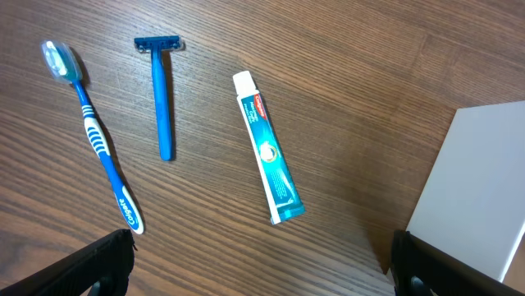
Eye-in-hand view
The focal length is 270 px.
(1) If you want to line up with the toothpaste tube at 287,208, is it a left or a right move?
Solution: Right
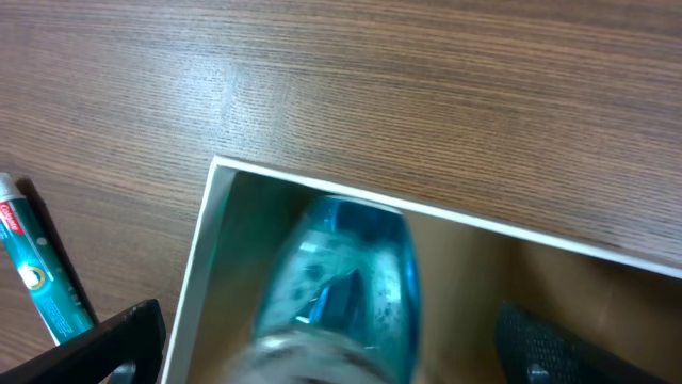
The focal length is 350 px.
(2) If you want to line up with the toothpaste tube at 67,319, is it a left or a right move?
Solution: Left
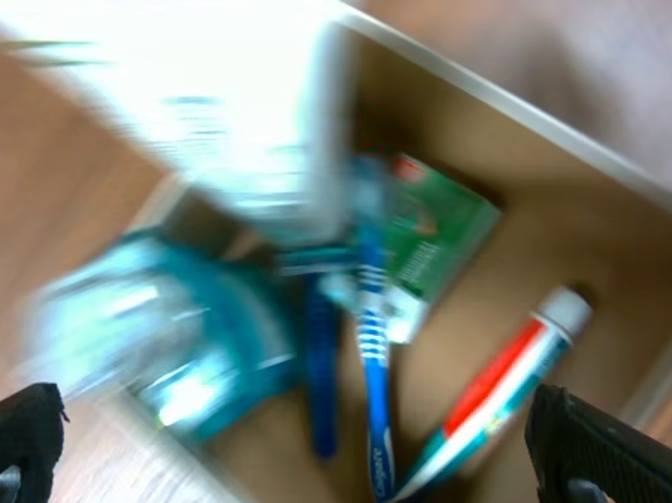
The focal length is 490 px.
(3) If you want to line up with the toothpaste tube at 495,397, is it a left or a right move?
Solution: Right
